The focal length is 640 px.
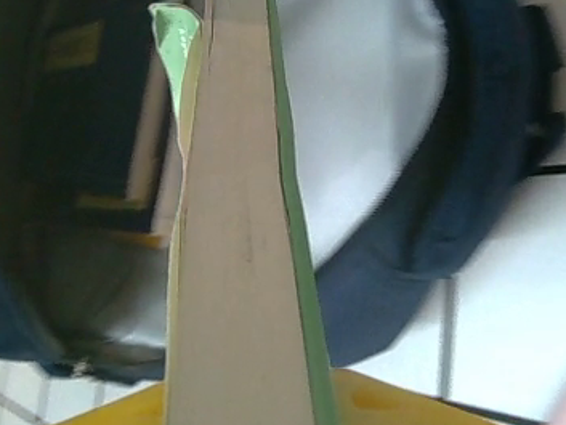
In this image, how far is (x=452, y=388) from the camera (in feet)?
0.92

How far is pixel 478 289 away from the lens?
0.28 meters

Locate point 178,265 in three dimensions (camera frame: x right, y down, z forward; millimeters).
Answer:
(-12, 6, 75)

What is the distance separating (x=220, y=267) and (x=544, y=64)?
23.7 cm

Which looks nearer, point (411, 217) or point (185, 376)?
point (185, 376)

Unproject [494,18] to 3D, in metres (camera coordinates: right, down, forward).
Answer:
(0.079, -0.073, 0.236)

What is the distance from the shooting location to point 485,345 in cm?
27.2

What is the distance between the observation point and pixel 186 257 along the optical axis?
76mm

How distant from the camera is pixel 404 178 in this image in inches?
9.29

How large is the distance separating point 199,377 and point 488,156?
203 millimetres

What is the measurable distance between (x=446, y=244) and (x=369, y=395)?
0.16m

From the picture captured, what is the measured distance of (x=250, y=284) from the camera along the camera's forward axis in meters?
0.07

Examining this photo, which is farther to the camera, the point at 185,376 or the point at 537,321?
the point at 537,321

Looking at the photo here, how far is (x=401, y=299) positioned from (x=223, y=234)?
7.67 inches

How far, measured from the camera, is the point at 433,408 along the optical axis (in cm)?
7.9

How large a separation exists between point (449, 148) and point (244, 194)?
6.84 inches

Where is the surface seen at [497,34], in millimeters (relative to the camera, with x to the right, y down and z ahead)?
(81, -67, 237)

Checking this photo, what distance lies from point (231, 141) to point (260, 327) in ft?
0.10

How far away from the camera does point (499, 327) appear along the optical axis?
268mm

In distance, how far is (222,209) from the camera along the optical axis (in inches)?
3.25
